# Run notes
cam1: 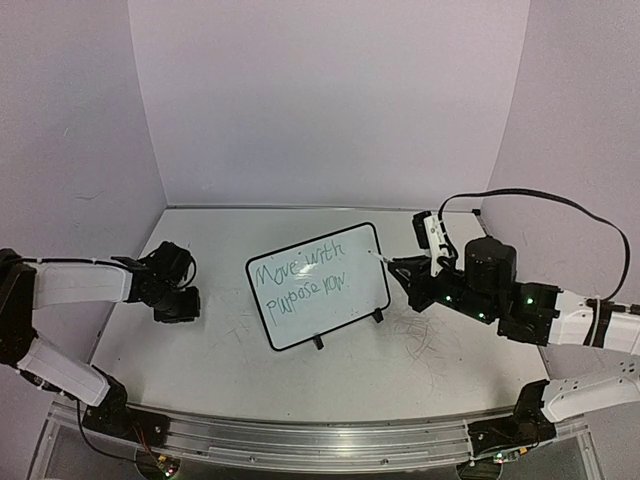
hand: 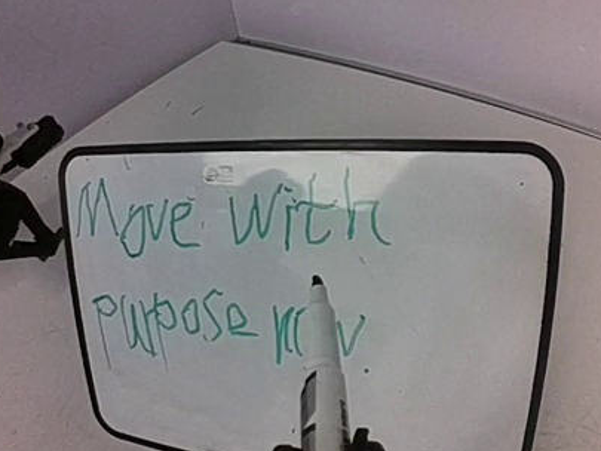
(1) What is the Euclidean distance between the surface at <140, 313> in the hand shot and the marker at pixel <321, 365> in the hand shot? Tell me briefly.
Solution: Estimated: 22.8 cm.
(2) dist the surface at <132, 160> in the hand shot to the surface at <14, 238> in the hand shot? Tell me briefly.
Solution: approx 20.6 cm
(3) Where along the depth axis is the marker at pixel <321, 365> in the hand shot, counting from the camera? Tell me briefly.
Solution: Its depth is about 10.6 cm.
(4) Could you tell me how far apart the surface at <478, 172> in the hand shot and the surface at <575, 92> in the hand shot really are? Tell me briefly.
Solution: It's about 43.2 cm.
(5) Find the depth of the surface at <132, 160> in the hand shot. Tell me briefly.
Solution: 28.2 cm from the camera.
